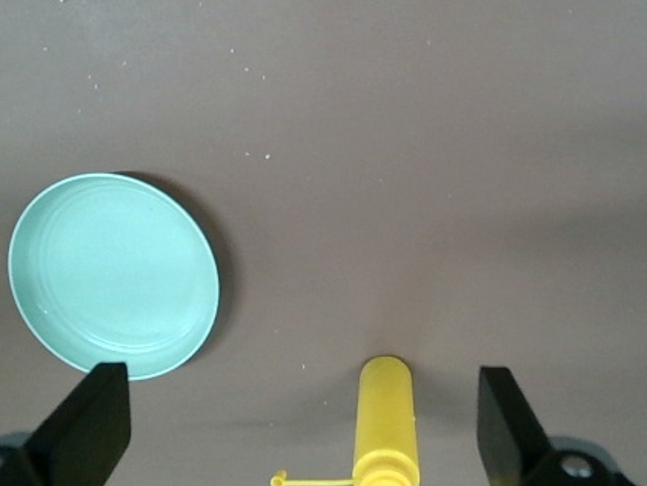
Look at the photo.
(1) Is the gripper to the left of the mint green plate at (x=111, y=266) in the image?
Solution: no
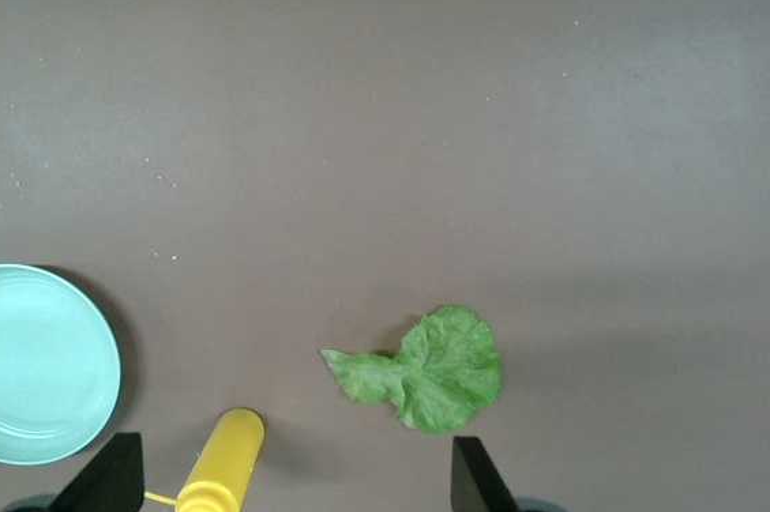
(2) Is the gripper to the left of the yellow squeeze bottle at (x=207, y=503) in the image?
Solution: no
